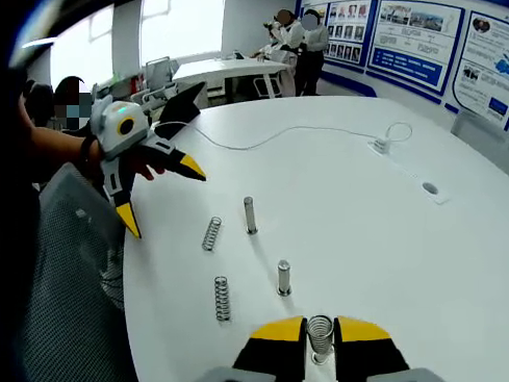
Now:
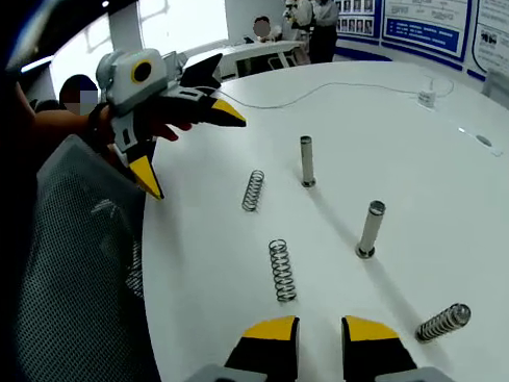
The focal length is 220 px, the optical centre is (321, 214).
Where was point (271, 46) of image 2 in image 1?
[258, 66]
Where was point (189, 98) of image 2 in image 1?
[163, 150]
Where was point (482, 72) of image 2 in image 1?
[459, 106]
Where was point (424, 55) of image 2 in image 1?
[405, 87]
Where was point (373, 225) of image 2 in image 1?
[282, 276]
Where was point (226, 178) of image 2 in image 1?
[191, 218]
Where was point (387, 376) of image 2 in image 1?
on the gripper
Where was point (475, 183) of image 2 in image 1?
[403, 235]
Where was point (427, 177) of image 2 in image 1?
[355, 230]
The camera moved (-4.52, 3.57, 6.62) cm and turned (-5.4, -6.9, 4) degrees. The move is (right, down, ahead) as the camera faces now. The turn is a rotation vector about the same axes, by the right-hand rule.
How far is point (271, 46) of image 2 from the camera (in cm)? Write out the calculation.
In image 1: (258, 66)
Lens distortion: too large to triangulate
Estimated depth: about 160.2 cm
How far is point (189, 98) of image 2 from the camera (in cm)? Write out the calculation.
In image 1: (163, 150)
Lens distortion: too large to triangulate
Estimated depth: about 19.5 cm
